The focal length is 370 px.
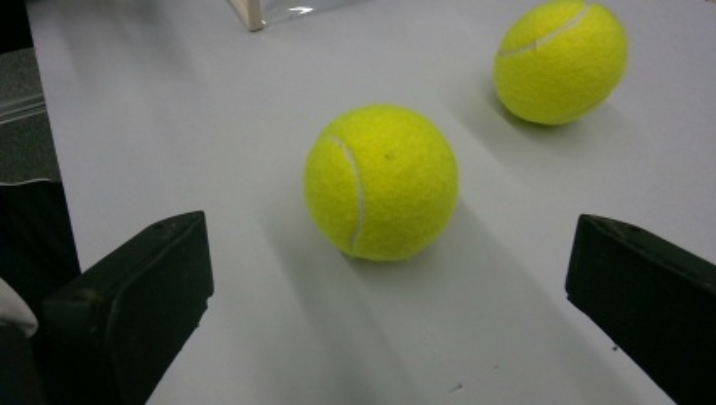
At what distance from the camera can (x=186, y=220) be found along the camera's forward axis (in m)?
0.082

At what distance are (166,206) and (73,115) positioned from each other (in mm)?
100

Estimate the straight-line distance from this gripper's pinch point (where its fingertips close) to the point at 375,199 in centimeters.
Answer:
1.9

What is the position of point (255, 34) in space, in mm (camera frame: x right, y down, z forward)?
(-76, -126, 275)

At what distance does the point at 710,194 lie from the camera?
20.2 cm

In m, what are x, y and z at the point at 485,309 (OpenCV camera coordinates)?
(0.058, 0.049, 0.165)

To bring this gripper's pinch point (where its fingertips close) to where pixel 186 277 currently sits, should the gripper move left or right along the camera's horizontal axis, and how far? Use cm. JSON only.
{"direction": "left", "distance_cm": 4.4}

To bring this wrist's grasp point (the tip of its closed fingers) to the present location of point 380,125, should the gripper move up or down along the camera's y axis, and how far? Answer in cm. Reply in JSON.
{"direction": "up", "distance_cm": 3.5}

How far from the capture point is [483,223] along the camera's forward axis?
0.190 m

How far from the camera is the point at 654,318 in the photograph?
68 mm

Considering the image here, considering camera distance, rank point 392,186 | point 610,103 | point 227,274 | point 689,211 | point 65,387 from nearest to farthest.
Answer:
point 65,387, point 392,186, point 227,274, point 689,211, point 610,103

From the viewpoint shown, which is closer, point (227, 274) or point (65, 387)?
point (65, 387)

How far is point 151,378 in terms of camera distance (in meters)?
0.063

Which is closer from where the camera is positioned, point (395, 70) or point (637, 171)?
point (637, 171)

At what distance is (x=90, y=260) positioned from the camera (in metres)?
0.173

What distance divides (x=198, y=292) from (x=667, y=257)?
9.4cm

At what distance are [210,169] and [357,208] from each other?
112 mm

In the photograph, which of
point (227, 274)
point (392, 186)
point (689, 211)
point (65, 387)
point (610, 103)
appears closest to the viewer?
point (65, 387)

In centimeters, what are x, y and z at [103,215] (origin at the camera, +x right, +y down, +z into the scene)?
(-13.0, 0.7, 18.8)

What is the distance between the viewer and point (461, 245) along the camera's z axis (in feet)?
0.599

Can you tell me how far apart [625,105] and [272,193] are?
234 millimetres

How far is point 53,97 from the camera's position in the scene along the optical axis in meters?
0.234

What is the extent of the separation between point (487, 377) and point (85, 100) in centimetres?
27.8

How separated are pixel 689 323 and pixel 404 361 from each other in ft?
0.353

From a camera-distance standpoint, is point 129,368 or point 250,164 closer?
point 129,368

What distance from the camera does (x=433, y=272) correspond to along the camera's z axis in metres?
0.174

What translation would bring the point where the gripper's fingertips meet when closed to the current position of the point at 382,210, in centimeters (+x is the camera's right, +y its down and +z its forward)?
(0.0, -0.4, 1.8)
